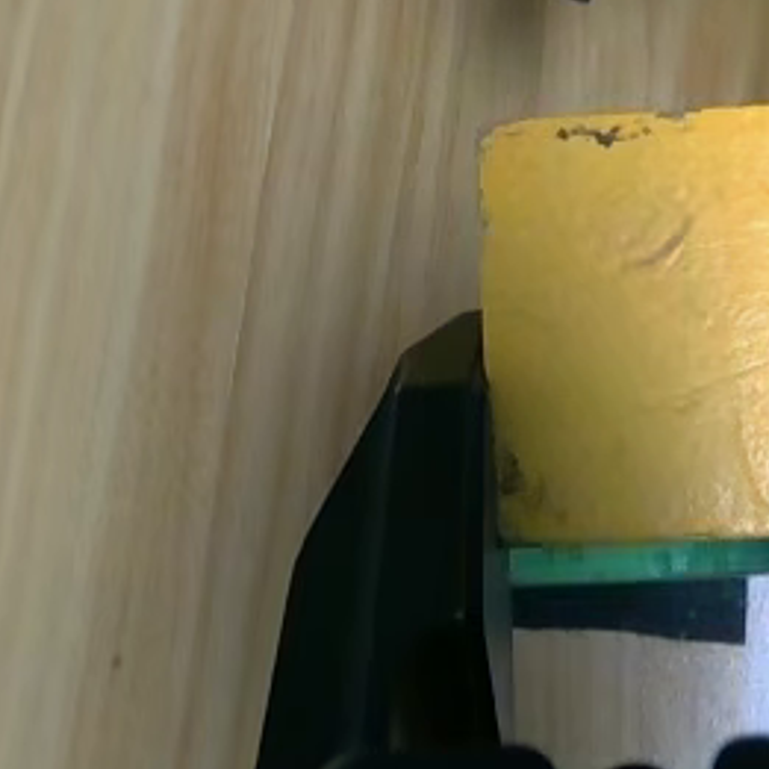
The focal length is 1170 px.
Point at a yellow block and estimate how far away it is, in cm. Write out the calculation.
Location: (714, 304)
Edge pixels: (699, 112), (726, 536)
Apparent size = sqrt((726 - 699)**2 + (536 - 112)**2) = 425 px
Physical size ~ 4.1 cm
Distance = focal length * physical size / apparent size = 1170 * 4.1 / 425 = 11.3 cm
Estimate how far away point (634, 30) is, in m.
0.256
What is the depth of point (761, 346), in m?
0.109
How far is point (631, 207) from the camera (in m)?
0.114
